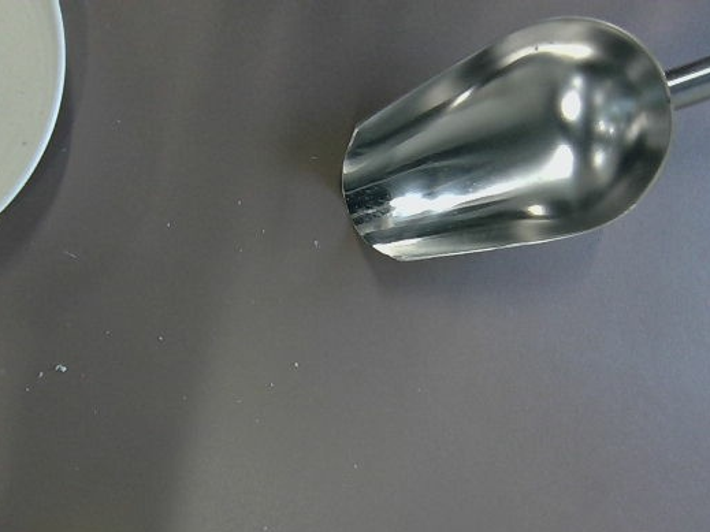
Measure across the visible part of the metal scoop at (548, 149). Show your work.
Actual size ~ 9.6 cm
Endpoints: (506, 37), (580, 232)
Apparent size = sqrt((580 - 506)**2 + (232 - 37)**2) = 209 px
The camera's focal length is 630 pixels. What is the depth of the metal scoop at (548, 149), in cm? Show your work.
Depth = focal length * actual size / apparent size = 630 * 9.6 / 209 = 28.9 cm
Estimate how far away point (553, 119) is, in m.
0.297
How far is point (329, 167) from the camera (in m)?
0.322
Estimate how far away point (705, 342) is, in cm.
33.4
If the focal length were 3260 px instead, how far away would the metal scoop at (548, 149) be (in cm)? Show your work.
Depth = focal length * actual size / apparent size = 3260 * 9.6 / 209 = 149.7 cm
